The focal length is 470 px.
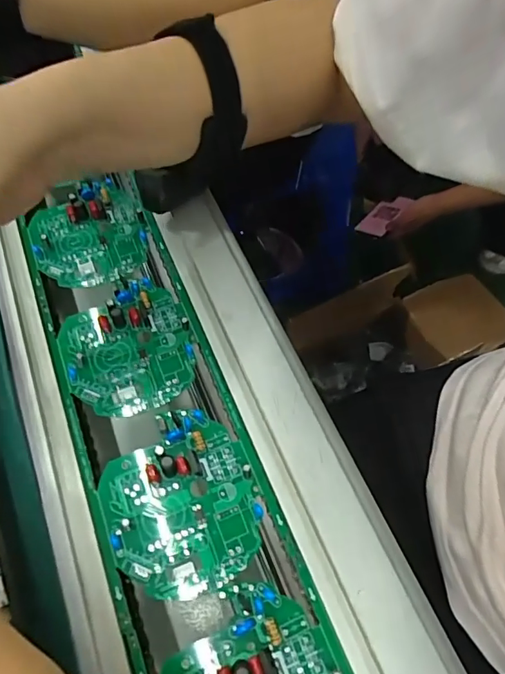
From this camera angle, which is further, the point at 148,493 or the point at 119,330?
the point at 119,330

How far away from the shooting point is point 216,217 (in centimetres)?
34.1

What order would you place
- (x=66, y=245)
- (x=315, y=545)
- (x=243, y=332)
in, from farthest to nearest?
(x=66, y=245) → (x=243, y=332) → (x=315, y=545)

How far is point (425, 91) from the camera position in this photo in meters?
0.279

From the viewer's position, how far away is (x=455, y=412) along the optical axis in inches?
16.58

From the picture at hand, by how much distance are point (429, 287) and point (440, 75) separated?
0.813m

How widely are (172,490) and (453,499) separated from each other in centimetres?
22.9

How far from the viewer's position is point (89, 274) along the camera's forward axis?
329mm

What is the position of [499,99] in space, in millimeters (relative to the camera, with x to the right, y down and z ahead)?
(138, -133, 261)

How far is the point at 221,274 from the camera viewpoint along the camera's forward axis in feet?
1.052

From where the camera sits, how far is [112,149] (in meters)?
0.243

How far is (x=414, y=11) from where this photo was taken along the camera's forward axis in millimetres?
261

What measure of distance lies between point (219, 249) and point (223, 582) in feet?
0.687

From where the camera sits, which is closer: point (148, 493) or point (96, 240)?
point (148, 493)

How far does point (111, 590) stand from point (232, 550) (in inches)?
2.52

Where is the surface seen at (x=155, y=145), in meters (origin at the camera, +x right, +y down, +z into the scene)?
(-0.054, -0.107, 0.261)

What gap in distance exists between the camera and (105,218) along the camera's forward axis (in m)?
0.353

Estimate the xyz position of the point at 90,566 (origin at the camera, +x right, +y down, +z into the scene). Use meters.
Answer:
(-0.084, 0.118, 0.240)

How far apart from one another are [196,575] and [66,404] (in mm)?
125

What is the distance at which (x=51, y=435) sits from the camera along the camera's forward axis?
0.892ft

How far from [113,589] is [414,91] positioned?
0.328m

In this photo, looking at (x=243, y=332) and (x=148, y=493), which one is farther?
(x=243, y=332)

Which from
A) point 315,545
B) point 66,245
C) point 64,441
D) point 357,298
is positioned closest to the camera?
point 315,545
